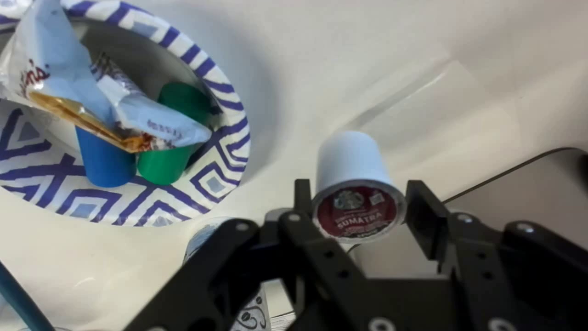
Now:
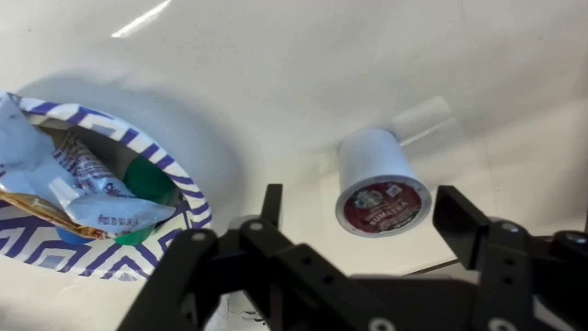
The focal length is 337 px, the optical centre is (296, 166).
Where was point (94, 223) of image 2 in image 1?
[144, 127]
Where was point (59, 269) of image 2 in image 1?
[92, 219]
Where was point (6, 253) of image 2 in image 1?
[37, 202]
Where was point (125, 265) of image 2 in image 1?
[158, 208]
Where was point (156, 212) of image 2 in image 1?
[196, 131]
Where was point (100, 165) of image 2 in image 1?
[135, 86]
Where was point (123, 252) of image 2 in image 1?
[156, 197]
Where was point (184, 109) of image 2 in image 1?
[213, 25]
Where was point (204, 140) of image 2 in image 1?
[233, 61]
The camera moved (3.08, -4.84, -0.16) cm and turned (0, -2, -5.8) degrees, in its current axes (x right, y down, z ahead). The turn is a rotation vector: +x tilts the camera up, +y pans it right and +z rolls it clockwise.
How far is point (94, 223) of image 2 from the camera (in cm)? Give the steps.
Same point in image 1: (144, 127)
Lens distortion: small
Without the rotation = (144, 127) rotated by (0, 2, 5.8) degrees = (163, 113)
Parallax in y = 113 - 223 = -110 px
Pixels from centre = 113 - 166 = -53 px
Depth = (focal length * move down - pixels from centre * move ahead) / parallax = (337 * (-4.84) - (-53) * (-0.16)) / (-110) = (-1631.08 - 8.48) / (-110) = -1639.56 / (-110) = 14.9 cm
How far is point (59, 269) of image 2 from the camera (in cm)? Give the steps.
Same point in image 1: (92, 219)
Lens distortion: small
Without the rotation = (92, 219) rotated by (0, 2, 5.8) degrees = (104, 198)
Parallax in y = 198 - 269 = -71 px
Pixels from centre = 198 - 166 = 32 px
Depth = (focal length * move down - pixels from centre * move ahead) / parallax = (337 * (-4.84) - 32 * (-0.16)) / (-71) = (-1631.08 - (-5.12)) / (-71) = -1625.96 / (-71) = 22.9 cm
